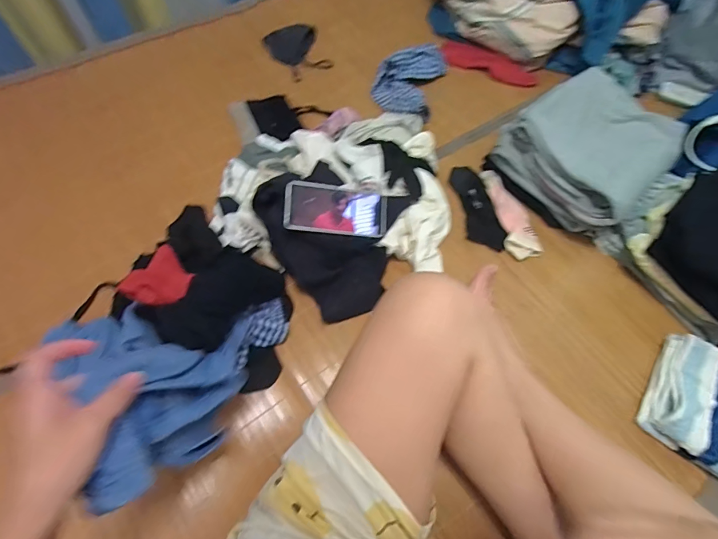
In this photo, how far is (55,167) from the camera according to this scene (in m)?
0.784

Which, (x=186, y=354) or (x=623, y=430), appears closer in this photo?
(x=186, y=354)

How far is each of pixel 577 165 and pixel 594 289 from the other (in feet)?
0.730

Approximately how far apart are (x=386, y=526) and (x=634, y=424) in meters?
0.431

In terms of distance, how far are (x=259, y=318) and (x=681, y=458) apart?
25.40 inches

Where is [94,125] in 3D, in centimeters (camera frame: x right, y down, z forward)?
(-57.1, -31.0, 84.5)

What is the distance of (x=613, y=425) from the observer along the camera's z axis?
58.3 cm

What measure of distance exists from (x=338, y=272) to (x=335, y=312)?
67 mm

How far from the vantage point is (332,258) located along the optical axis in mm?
634

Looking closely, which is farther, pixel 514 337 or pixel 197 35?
pixel 197 35

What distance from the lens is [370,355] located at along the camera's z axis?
0.443 meters

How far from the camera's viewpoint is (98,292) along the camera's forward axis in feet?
2.095

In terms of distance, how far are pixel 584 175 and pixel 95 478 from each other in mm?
752

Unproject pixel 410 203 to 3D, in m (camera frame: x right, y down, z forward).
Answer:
(0.091, -0.116, 0.689)

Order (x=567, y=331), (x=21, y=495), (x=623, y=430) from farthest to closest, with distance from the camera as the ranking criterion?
(x=567, y=331) > (x=623, y=430) > (x=21, y=495)

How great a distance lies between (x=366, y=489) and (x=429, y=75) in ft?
2.851

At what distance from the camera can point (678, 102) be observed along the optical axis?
0.901 m

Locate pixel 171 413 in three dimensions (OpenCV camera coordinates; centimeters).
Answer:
(-18.9, 14.6, 39.7)

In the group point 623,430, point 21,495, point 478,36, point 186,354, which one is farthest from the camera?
point 478,36

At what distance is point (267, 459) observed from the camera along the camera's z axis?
0.571m

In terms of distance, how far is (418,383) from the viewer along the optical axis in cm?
43.9

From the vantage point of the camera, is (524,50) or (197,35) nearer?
(524,50)

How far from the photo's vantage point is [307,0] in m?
1.054
